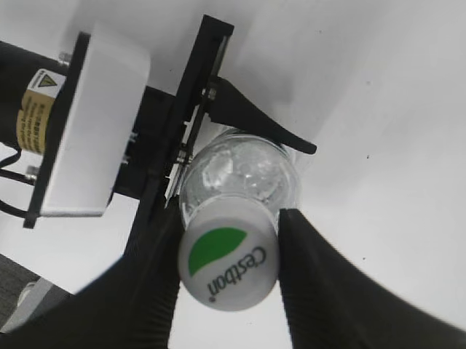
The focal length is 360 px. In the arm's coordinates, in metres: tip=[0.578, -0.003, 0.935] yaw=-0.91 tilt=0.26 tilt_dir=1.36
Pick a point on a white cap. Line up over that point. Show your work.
White cap: at (226, 262)
Going straight down, the gripper lands at: (231, 236)
Error right in the image ~ 0.001 m
Error up in the image ~ 0.000 m
Image right, in the arm's axes = (cos(yaw), sin(yaw)) = (cos(-0.91), sin(-0.91)) = (0.614, -0.790)
Image up, in the arm's axes = (-sin(yaw), cos(yaw)) = (0.790, 0.614)
Move = error right * image right + error up * image up = 0.001 * (0.614, -0.790) + 0.000 * (0.790, 0.614) = (0.001, -0.001) m
Target = tip + move = (0.578, -0.003) + (0.001, -0.001) = (0.579, -0.004) m
Distance to move = sqrt(0.001**2 + (-0.001)**2) = 0.001 m
Lined up before the move (within 0.02 m)? 0.001 < 0.02, so yes
